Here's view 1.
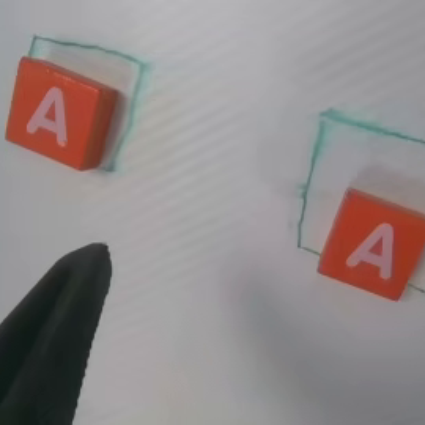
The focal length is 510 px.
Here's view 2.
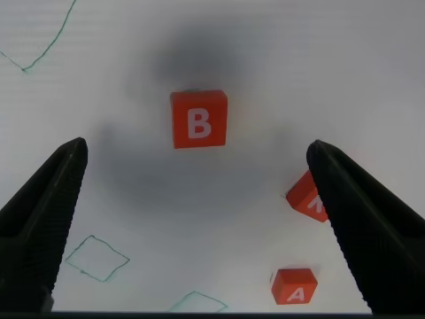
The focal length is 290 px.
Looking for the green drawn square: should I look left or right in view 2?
left
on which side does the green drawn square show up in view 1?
right
